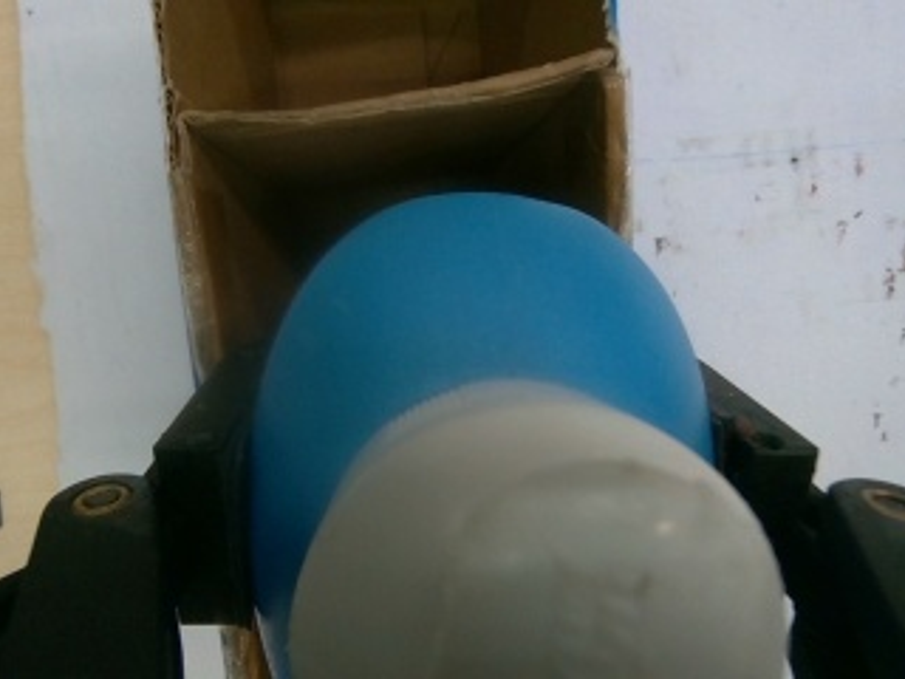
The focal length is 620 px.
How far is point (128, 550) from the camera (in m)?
0.06
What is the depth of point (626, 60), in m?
0.29
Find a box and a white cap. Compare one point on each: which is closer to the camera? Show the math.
Box: pixel (354, 106), depth: about 13.3 cm
White cap: pixel (541, 547), depth: about 4.7 cm
Depths: 4.7 < 13.3
Answer: white cap
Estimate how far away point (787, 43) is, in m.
0.29
